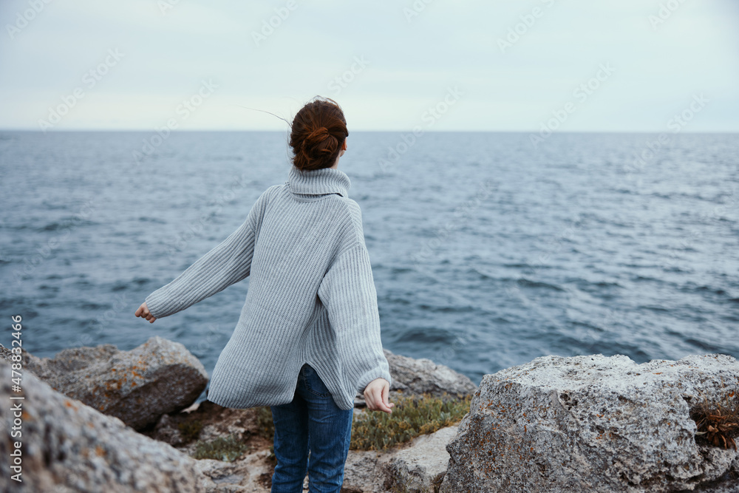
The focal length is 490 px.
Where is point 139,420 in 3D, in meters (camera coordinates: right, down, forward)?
(-3.00, 2.27, 6.38)

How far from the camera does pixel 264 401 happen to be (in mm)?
2631

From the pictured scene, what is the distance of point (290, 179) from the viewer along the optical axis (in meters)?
2.72

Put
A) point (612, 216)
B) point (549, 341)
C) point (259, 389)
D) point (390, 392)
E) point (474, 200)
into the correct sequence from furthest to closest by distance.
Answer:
point (474, 200) > point (612, 216) > point (549, 341) > point (390, 392) > point (259, 389)

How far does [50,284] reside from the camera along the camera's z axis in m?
17.0

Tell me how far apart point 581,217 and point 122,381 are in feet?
87.2

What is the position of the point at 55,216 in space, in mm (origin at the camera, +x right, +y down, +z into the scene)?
(-18455, -1783, 28844)

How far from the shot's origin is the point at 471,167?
63188 millimetres

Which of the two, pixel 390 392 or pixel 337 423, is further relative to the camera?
pixel 390 392

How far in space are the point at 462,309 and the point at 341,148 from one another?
12789 mm

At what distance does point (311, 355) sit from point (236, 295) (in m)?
14.1

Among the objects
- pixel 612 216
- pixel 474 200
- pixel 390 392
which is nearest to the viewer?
pixel 390 392

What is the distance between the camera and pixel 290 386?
2613mm

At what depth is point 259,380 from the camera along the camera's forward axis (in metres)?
2.54

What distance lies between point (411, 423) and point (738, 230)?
82.2ft

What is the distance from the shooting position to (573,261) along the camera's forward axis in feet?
63.0

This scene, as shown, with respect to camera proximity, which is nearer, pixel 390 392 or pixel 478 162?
pixel 390 392

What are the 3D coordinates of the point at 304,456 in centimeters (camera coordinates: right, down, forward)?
(-39, 125, 291)

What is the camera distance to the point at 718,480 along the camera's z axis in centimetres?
282

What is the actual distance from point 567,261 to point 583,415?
57.6 feet

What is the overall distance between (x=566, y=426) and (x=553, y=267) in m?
16.6

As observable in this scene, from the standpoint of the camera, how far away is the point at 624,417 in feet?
9.34

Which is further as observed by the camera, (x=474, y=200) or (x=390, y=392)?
(x=474, y=200)
